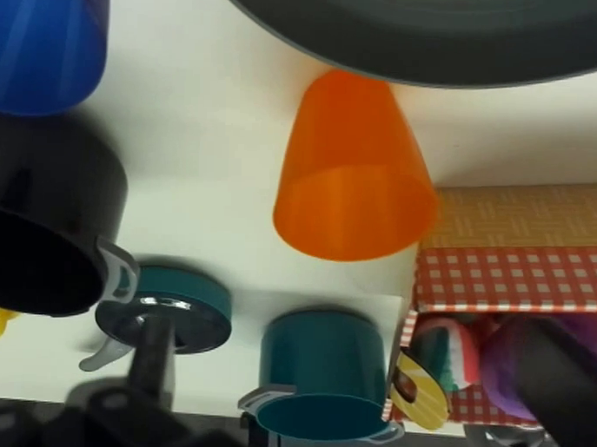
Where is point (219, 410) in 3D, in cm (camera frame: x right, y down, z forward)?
(-9.6, 22.9, 76.2)

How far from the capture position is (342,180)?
35.8 cm

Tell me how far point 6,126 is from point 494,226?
281 mm

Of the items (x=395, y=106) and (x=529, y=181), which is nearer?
(x=395, y=106)

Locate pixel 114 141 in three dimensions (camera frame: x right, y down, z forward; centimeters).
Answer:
(-11.2, -5.0, 38.1)

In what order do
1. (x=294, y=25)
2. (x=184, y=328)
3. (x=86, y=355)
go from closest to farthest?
(x=294, y=25) < (x=184, y=328) < (x=86, y=355)

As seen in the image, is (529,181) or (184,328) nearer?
(529,181)

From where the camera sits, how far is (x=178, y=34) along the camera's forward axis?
32.1 cm

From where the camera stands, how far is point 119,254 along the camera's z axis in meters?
0.338

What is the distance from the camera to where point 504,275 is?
1.172 feet

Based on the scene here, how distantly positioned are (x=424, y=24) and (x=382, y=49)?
0.019m

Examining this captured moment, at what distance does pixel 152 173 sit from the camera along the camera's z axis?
405mm

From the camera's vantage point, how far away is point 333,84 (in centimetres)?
33.4

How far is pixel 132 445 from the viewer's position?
0.098 m

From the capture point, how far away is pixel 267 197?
426 millimetres

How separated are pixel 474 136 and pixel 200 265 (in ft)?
0.733

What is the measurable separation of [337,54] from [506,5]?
0.219 feet

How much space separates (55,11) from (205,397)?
534mm

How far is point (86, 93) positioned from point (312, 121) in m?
0.113

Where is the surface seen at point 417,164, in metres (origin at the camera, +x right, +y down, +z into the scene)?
(0.053, -0.027, 0.302)

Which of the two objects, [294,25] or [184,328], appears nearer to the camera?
[294,25]

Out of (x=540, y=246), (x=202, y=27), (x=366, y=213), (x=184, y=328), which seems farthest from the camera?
(x=184, y=328)

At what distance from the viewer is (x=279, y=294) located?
53.0 centimetres
